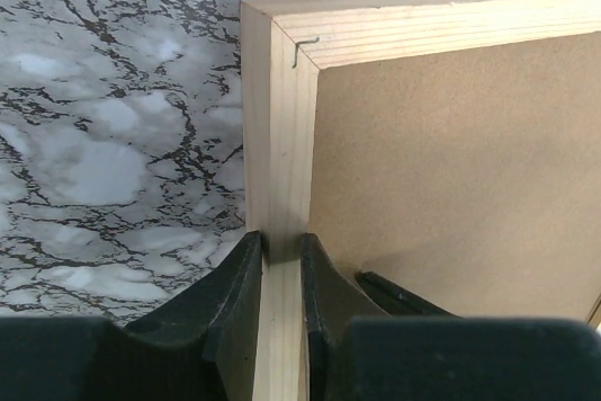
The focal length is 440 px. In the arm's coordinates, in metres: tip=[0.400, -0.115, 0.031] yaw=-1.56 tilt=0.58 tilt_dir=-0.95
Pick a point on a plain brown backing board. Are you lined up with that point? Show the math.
Plain brown backing board: at (485, 176)
Where the gripper would land: (281, 242)
Gap right in the picture ≈ 0.105 m
Gap up in the picture ≈ -0.006 m (measured parallel to the ground, though from here the point appears above the landing spot)
Picture right, in the arm's axes = (cos(yaw), sin(yaw)) = (cos(-1.56), sin(-1.56)) = (0.011, -1.000)
Picture up, in the arm's axes = (-sin(yaw), cos(yaw)) = (1.000, 0.011)
Move = gap right × picture right + gap up × picture up = 0.105 × (0.011, -1.000) + (-0.006) × (1.000, 0.011) = (-0.005, -0.105) m
Target = tip + move = (0.400, -0.115) + (-0.005, -0.105) = (0.395, -0.220) m
Distance to move = √((-0.005)² + (-0.105)²) = 0.105 m
Lined up (within 0.02 m)? 0.105 ≥ 0.02, so no
